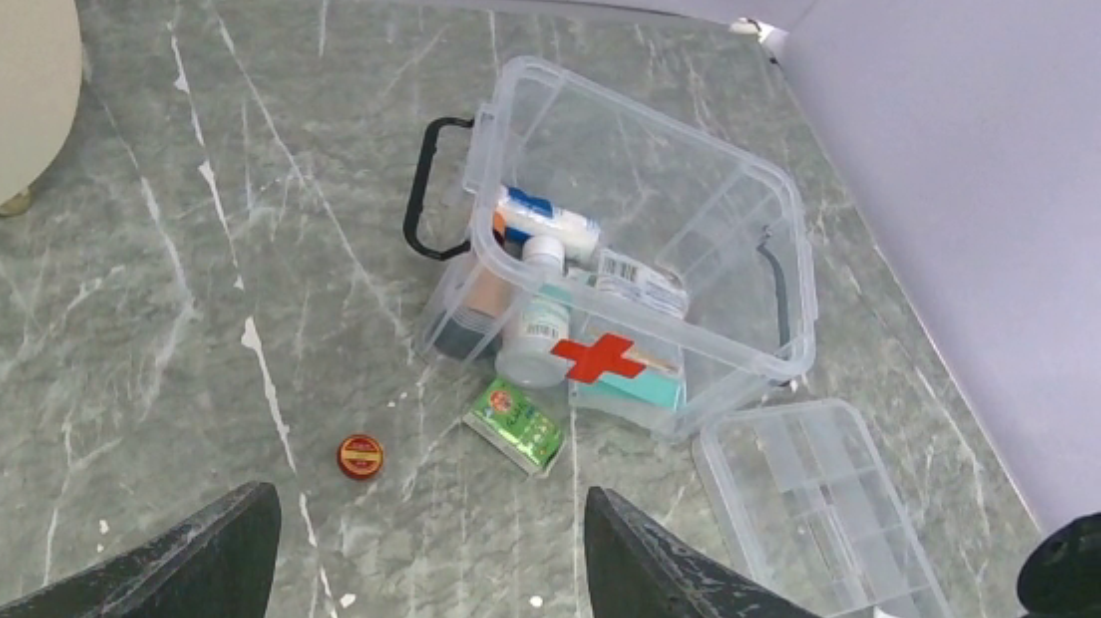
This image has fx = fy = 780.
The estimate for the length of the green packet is 0.059 metres.
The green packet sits 0.479 metres from the camera.
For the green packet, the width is 0.036 metres.
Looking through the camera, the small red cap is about 0.448 metres away.
